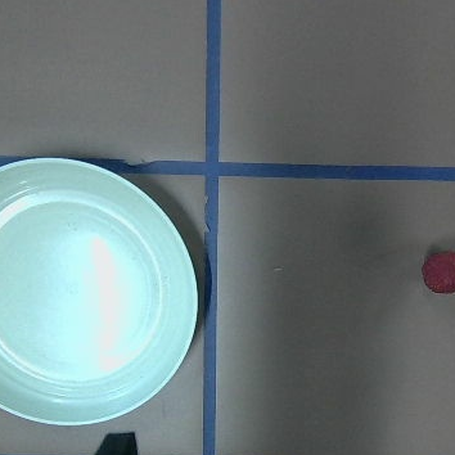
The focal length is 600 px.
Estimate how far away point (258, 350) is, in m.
0.466
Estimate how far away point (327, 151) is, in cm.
43.0
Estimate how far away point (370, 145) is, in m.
0.429
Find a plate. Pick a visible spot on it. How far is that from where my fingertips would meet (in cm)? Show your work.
Where the fingertips would meet: pixel (317, 449), depth ≈ 15.9 cm
Plate: pixel (62, 292), depth ≈ 44.9 cm
Forward = object depth - fingertip depth = 44.9 - 15.9 = 29.0 cm
Right of the fingertips ≈ -16.9 cm
Down from the fingertips ≈ -4.6 cm
Straight-line distance = sqrt(forward^2 + right^2 + down^2) = sqrt(29.0^2 + (-16.9)^2 + (-4.6)^2) = 33.9 cm
